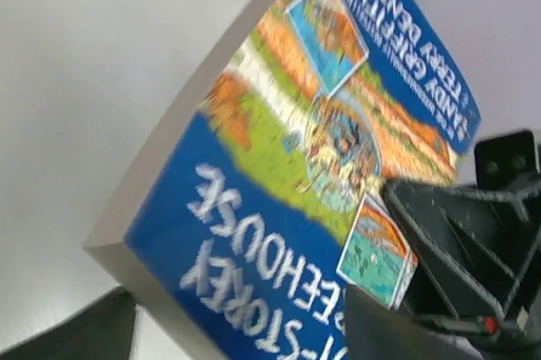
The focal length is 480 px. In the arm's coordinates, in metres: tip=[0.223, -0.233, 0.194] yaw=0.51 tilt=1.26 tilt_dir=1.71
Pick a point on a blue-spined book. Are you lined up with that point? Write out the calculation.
Blue-spined book: pixel (237, 227)
Going straight down, the gripper lands at: (234, 298)
Gap right in the image ≈ -0.003 m
Gap up in the image ≈ 0.022 m
Image right, in the arm's axes = (cos(yaw), sin(yaw)) = (cos(0.51), sin(0.51)) = (0.873, 0.488)
Image up, in the arm's axes = (-sin(yaw), cos(yaw)) = (-0.488, 0.873)
Move = gap right × image right + gap up × image up = -0.003 × (0.873, 0.488) + 0.022 × (-0.488, 0.873) = (-0.013, 0.018) m
Goal = tip + move = (0.223, -0.233) + (-0.013, 0.018) = (0.210, -0.215) m
Length of the move = √((-0.013)² + 0.018²) = 0.022 m
Lined up (within 0.02 m)? 0.022 ≥ 0.02, so no
